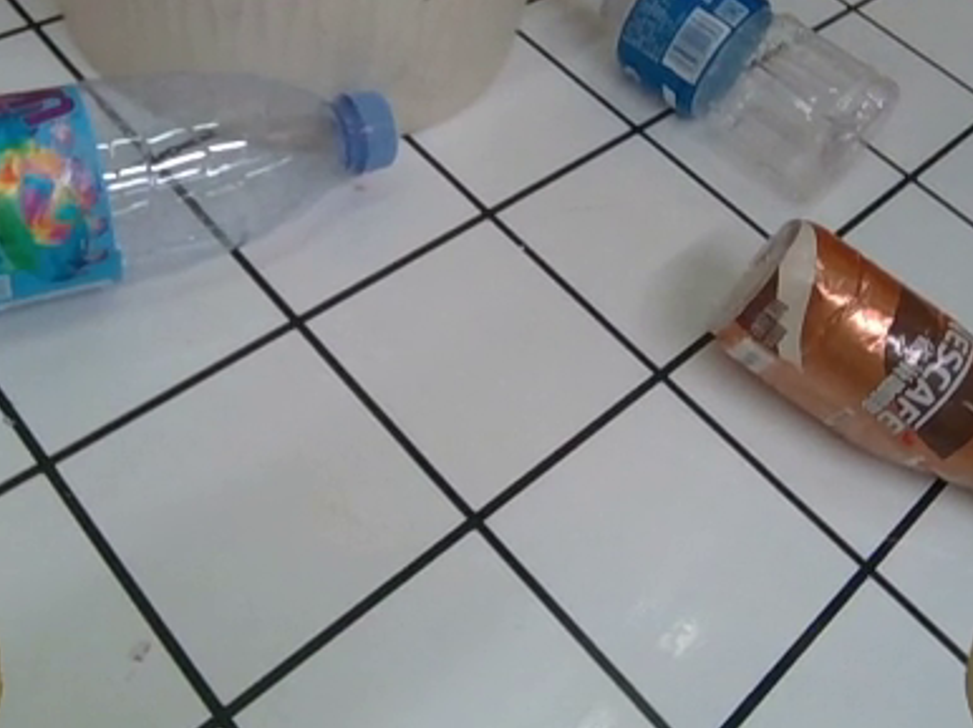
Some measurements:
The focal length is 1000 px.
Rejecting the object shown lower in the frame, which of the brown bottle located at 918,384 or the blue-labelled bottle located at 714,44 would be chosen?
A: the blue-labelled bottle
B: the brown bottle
A
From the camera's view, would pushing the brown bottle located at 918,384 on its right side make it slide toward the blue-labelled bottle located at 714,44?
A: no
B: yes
B
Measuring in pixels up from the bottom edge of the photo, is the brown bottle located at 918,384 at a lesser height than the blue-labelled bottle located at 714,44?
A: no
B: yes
B
